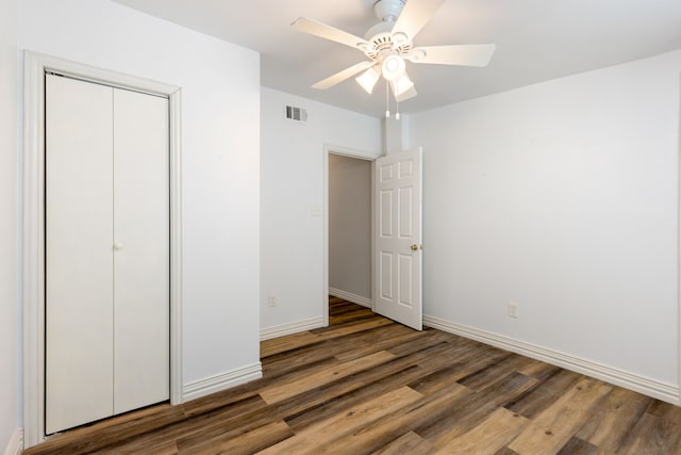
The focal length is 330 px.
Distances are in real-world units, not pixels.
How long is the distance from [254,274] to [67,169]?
1.29m

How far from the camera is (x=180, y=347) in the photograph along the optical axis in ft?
7.16

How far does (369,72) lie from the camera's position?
1.94 metres

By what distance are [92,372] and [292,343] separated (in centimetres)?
166

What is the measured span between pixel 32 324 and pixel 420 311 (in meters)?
3.16

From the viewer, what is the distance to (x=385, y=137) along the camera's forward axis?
13.6 feet

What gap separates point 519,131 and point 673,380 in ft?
7.19

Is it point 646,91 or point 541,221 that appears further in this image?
point 541,221

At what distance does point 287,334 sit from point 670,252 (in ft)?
10.6

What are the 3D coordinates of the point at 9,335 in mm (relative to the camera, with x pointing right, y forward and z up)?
(-1570, 1576, -509)

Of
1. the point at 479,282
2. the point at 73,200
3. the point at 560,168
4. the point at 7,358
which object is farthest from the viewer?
the point at 479,282

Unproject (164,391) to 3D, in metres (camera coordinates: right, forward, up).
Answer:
(-1.15, 2.17, -1.07)

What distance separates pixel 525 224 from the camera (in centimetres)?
306

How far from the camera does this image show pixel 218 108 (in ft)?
7.61

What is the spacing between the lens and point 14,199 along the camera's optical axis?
1651 mm

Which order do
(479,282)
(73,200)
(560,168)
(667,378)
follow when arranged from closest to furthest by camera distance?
(73,200)
(667,378)
(560,168)
(479,282)

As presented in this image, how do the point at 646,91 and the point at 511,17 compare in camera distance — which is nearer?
the point at 511,17

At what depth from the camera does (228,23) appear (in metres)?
2.11

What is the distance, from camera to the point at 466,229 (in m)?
3.50

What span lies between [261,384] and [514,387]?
1868mm

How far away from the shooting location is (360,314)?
4230 mm

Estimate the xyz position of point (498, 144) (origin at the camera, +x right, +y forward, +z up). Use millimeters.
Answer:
(1536, 3234, 807)

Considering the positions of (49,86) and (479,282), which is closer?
(49,86)
